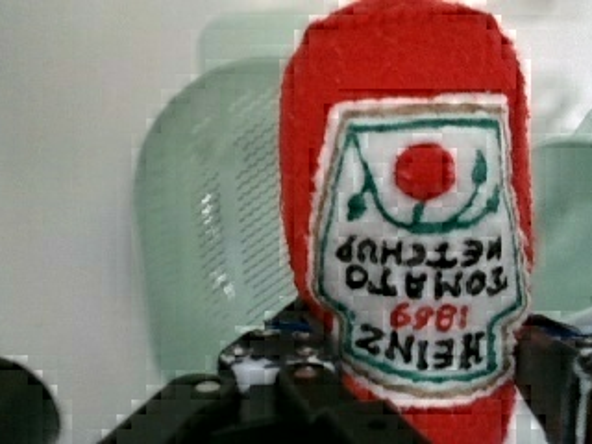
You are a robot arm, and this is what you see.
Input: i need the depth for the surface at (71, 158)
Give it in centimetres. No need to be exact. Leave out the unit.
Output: 39
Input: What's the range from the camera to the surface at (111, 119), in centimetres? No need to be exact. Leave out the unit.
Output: 38
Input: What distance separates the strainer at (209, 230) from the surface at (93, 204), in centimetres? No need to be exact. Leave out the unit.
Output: 8
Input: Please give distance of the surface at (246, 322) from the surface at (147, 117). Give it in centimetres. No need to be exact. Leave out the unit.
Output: 16
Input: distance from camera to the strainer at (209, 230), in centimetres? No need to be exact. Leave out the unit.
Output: 39
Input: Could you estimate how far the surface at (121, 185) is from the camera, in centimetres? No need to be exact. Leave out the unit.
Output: 39
